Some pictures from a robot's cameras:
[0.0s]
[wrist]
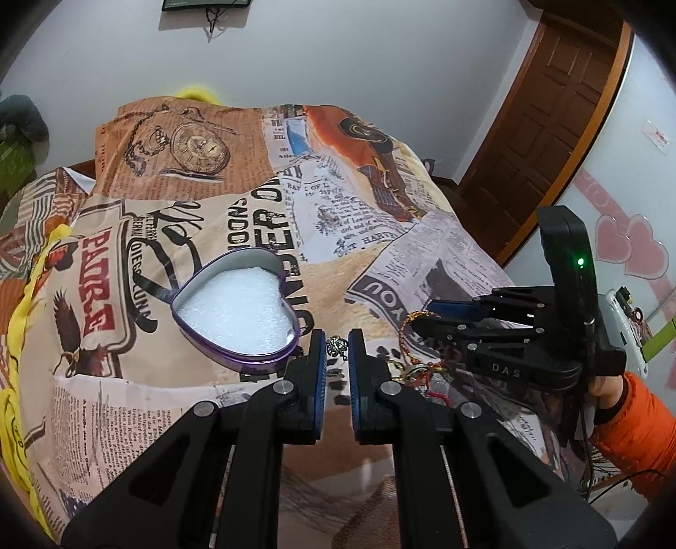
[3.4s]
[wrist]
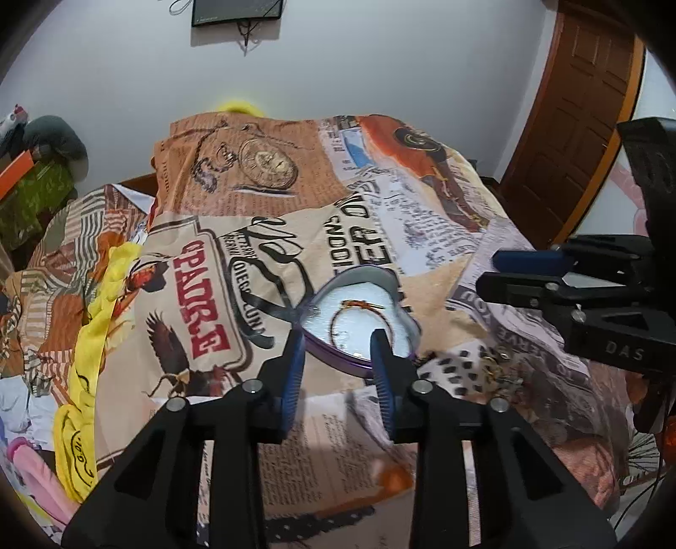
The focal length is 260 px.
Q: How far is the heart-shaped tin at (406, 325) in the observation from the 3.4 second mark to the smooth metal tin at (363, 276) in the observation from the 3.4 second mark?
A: 6.4 centimeters
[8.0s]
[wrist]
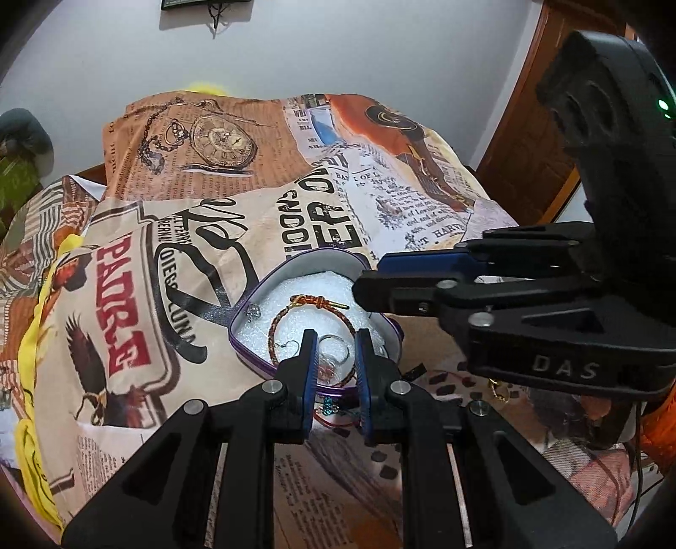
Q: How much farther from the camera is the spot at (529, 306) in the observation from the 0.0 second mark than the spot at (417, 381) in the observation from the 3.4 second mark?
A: 9.5 centimeters
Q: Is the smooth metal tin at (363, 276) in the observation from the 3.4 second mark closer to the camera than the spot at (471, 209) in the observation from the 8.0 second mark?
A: yep
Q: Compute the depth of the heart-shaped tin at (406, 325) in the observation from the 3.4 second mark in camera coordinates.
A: 22.0 centimeters
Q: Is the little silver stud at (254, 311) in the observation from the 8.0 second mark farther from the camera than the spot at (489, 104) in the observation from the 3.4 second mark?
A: nope
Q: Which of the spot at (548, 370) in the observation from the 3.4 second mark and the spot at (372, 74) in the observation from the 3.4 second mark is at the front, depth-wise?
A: the spot at (548, 370) in the observation from the 3.4 second mark
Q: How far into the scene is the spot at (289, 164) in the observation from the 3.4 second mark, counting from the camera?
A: 50.7 centimeters
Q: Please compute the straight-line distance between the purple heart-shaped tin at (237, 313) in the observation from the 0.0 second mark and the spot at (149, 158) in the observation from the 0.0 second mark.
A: 36.9 centimeters
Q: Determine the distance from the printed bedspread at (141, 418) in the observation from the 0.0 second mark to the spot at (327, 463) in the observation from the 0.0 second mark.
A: 13.2 centimeters
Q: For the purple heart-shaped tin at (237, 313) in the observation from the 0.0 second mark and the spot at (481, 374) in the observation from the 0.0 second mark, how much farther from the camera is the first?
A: 4.9 centimeters
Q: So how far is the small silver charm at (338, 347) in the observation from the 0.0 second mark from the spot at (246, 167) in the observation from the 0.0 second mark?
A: 43.7 centimeters
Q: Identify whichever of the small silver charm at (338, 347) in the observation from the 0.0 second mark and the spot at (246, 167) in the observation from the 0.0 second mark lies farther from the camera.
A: the spot at (246, 167) in the observation from the 0.0 second mark
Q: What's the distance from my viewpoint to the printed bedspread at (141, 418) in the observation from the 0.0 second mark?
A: 12.0 centimeters
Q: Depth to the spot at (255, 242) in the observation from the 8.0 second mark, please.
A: 20.6 centimeters
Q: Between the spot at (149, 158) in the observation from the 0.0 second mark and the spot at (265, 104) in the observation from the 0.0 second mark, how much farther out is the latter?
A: 76.8 centimeters
